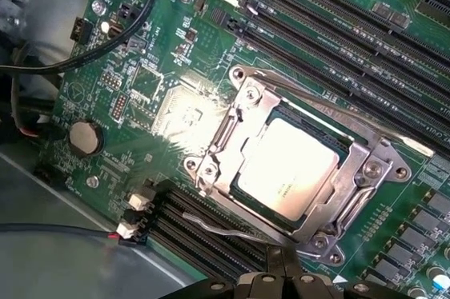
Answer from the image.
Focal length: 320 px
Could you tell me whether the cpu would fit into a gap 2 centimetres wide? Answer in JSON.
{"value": false}
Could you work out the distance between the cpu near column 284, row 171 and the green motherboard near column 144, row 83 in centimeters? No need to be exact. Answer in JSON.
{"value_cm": 9}
